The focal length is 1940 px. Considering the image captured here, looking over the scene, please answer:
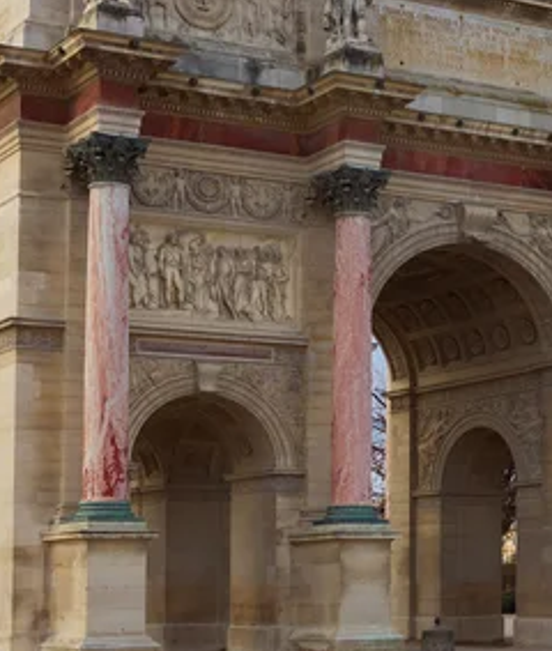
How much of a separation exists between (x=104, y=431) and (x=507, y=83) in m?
10.8

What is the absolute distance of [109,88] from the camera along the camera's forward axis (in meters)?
30.1

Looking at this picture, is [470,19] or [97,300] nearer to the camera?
[97,300]

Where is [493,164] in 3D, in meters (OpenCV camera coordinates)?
(3.93, -2.90, 34.81)

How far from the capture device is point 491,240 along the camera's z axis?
1368 inches

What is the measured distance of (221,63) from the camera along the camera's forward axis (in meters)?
32.4

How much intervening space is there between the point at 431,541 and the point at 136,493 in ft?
21.3

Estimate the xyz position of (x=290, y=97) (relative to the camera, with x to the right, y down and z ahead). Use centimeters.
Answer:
(24, -383, 3250)

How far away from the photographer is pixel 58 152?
3113 cm

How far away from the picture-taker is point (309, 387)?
32660mm

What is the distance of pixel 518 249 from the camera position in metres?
35.1

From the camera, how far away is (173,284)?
31.7 meters

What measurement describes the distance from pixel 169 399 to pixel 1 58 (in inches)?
238

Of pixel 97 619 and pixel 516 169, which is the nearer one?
pixel 97 619

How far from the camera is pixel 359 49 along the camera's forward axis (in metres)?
31.9

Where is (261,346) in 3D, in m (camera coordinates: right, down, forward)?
(-0.25, 0.34, 32.34)

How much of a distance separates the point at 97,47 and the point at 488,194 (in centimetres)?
852

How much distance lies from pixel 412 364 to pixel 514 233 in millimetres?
6246

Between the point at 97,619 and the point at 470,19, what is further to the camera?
the point at 470,19

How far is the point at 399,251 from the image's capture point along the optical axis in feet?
111

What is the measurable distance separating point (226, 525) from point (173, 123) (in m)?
8.16
